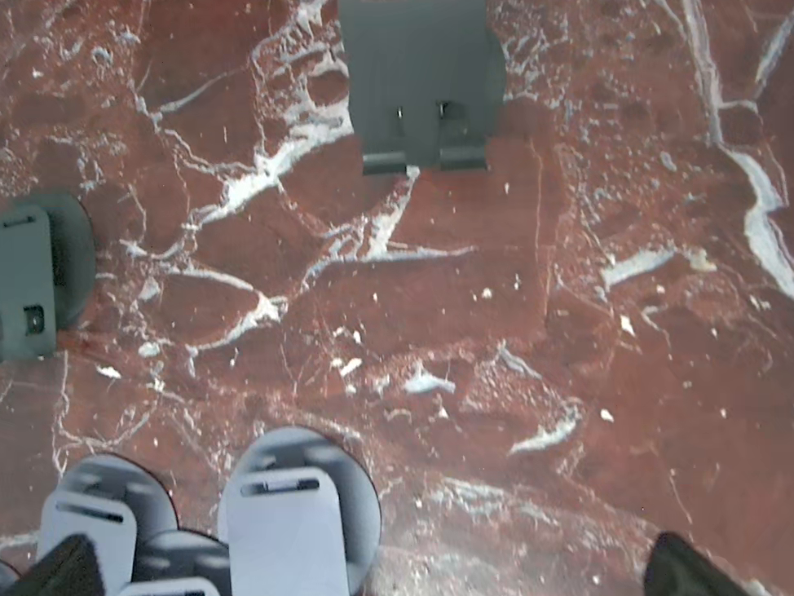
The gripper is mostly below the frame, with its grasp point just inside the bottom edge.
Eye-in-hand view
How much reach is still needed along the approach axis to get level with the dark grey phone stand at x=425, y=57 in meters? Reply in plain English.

That'd be 0.177 meters.

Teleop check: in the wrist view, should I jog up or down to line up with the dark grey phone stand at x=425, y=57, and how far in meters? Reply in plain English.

Jog 0.052 meters up.

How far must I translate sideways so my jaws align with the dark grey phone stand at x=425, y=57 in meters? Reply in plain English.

About 0.023 meters to the right.

